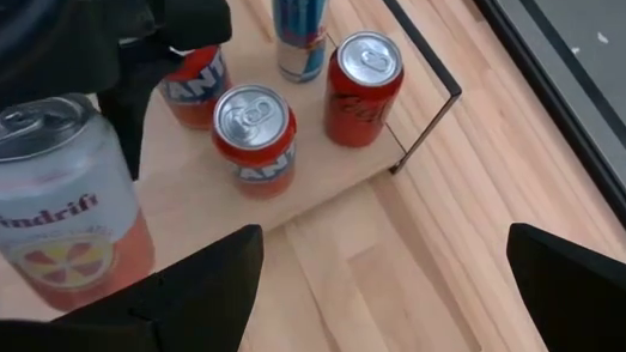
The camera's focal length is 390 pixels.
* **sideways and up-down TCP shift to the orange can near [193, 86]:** left: 148 millimeters; up: 6 millimeters
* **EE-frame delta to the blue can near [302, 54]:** left: 64 millimeters; up: 28 millimeters; forward: 314 millimeters
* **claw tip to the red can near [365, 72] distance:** 230 millimeters
